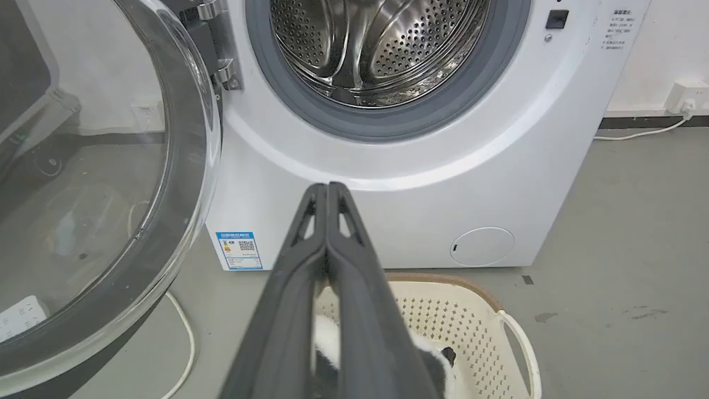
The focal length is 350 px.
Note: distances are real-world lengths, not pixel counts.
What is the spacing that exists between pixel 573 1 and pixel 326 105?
0.328 meters

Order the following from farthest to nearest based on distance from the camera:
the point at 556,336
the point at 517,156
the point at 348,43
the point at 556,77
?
the point at 348,43
the point at 556,336
the point at 517,156
the point at 556,77

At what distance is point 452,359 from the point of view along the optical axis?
0.481 m

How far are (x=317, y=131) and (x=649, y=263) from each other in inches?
29.00

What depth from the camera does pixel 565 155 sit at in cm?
50.7

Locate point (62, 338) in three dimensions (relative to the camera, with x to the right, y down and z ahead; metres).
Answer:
(-0.208, 0.100, 0.234)

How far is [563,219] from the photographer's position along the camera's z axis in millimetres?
824

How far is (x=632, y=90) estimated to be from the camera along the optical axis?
40.03 inches

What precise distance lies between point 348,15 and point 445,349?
0.661m

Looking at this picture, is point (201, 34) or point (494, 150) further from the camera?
point (494, 150)

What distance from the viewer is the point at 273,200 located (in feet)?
1.822

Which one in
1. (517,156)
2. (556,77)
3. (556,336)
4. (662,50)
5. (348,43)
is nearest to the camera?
(556,77)

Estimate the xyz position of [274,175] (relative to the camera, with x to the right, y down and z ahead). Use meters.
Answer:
(-0.124, -0.036, 0.522)

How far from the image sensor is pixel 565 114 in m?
0.463

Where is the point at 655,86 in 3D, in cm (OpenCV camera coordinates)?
(90.1, -33.6, 101.1)

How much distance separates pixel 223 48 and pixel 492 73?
347mm

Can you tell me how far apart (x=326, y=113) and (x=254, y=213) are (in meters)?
0.215

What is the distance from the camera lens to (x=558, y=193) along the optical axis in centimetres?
55.8

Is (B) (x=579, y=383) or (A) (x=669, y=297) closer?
(B) (x=579, y=383)

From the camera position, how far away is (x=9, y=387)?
19.3cm

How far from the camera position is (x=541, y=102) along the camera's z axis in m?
0.462

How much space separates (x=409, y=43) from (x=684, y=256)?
737 mm

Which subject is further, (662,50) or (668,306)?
(662,50)
